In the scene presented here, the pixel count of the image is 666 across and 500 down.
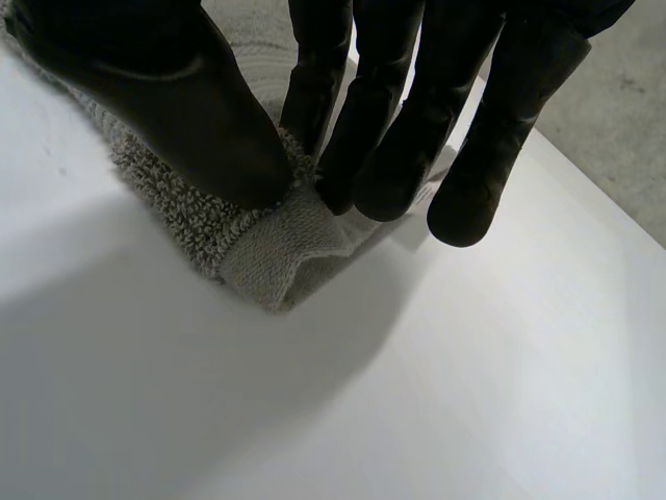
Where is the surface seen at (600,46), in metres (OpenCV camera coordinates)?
(0.339, -0.250, 0.506)

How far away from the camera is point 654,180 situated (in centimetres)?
52.5

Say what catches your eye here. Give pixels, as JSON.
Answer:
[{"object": "towel", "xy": [282, 251]}]

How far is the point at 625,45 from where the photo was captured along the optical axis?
1.620 feet

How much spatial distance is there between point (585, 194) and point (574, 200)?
3.2 cm

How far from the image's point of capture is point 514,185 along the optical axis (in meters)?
0.479

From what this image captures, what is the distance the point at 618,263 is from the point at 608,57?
0.839 ft

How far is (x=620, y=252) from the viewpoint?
49.8 cm

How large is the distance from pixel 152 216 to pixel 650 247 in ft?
1.973

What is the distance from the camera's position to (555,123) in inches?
22.08

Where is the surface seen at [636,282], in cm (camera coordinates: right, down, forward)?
(36.3, 4.3, 47.9)

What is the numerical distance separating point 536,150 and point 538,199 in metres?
0.097

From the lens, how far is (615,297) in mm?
449

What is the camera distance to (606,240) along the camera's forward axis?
500 millimetres

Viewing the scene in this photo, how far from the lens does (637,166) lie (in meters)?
0.529
